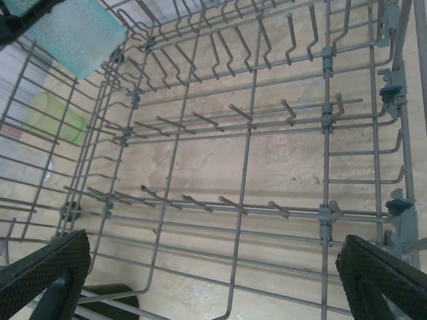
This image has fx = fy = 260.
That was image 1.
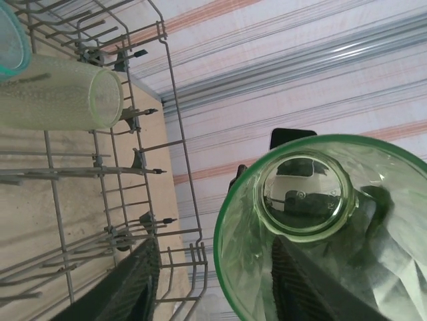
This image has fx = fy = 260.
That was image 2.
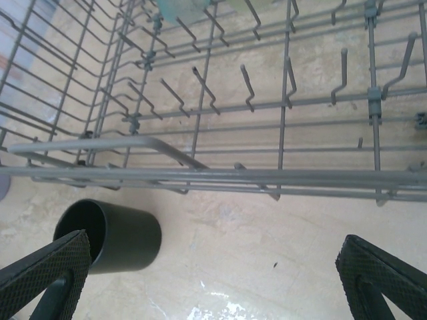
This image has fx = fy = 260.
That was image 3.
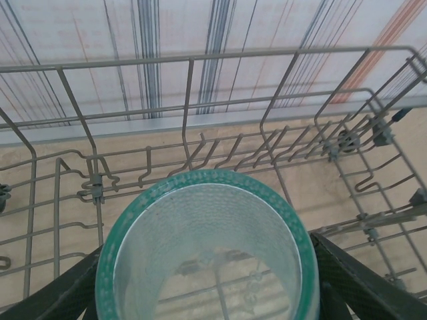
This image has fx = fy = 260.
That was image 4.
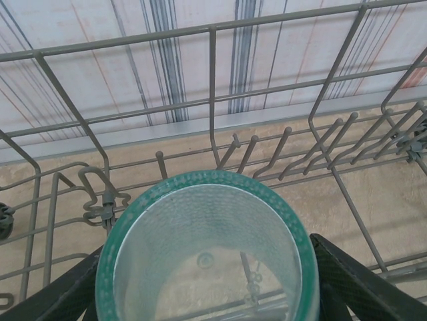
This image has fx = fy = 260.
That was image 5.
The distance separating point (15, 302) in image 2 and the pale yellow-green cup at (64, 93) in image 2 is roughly 23 cm.
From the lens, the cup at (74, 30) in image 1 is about 24 cm away.
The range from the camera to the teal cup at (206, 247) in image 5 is 9 cm.
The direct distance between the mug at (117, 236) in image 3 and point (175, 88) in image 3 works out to 25 cm.
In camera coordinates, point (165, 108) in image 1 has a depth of 46 cm.
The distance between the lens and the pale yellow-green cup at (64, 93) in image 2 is 23 cm.
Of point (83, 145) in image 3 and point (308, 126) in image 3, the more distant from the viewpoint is point (308, 126) in image 3.
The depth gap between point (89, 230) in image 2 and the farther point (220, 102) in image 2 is 41 cm.
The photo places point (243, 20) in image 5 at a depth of 25 cm.
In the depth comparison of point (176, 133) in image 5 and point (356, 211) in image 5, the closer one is point (356, 211) in image 5.
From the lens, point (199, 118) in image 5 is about 36 cm away.
